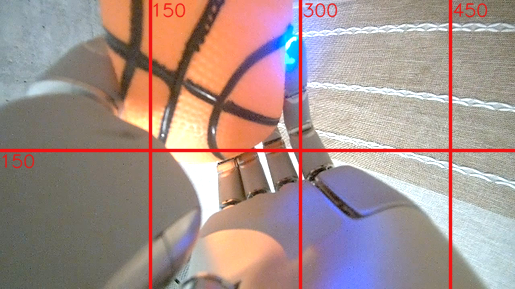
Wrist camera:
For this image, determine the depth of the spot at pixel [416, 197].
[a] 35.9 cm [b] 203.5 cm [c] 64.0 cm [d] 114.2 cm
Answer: a
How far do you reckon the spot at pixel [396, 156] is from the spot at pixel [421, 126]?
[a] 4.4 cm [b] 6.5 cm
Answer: b
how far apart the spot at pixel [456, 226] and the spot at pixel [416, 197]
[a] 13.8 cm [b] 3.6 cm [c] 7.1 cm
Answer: c
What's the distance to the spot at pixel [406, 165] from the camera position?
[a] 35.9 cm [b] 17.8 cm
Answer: a
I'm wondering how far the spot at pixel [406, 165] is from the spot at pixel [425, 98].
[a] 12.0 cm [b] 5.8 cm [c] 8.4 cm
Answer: a
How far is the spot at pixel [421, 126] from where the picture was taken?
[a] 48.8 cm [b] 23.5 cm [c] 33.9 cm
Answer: c
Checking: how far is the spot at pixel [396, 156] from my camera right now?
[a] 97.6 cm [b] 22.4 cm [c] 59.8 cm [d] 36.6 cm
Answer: d
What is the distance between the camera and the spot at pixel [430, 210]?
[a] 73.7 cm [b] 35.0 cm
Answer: b
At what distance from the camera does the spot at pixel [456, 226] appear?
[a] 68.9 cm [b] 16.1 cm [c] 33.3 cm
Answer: c
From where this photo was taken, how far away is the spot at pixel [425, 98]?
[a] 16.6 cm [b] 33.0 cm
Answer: b
